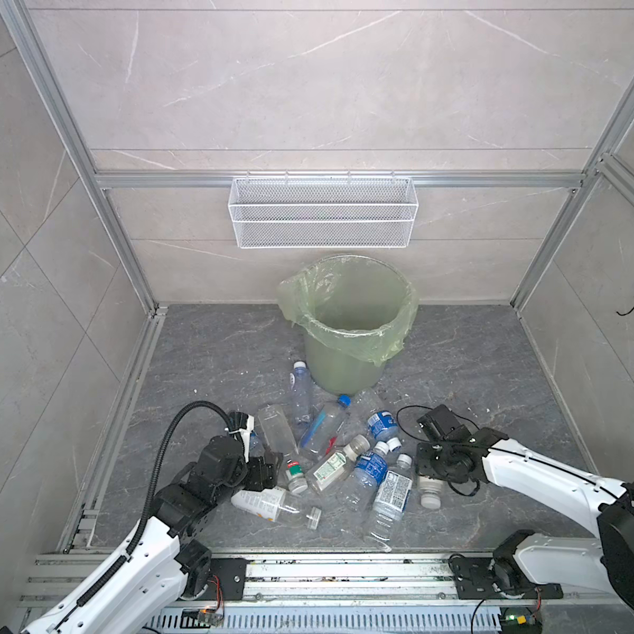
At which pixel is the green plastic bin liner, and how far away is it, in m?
(353, 301), 1.015 m
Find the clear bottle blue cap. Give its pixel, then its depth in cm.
(327, 420), 95.7 cm
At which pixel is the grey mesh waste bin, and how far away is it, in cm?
(341, 371), 97.1 cm
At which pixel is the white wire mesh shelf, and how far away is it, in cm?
(319, 217), 95.3 cm
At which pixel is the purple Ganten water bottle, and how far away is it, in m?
(301, 384), 1.028 m
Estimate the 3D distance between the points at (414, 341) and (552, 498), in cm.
65.9
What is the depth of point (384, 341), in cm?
80.9
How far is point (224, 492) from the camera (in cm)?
65.0
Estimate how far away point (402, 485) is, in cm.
81.1
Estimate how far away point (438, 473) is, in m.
0.775
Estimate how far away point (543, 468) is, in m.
0.535
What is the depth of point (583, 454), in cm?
97.3
